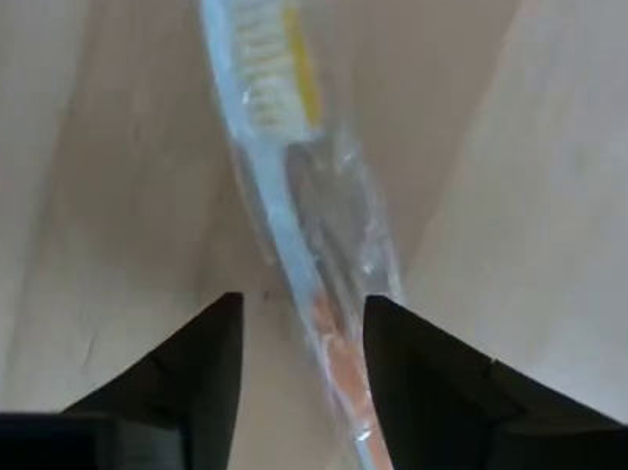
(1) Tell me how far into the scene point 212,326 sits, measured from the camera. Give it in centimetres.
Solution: 8.5 cm
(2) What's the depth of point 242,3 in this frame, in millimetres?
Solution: 88 mm
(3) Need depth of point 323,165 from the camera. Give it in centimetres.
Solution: 10.2 cm
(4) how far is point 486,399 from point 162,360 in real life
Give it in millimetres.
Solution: 44 mm
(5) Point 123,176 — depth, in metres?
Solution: 0.096 m
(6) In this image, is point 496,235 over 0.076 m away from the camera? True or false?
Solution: true
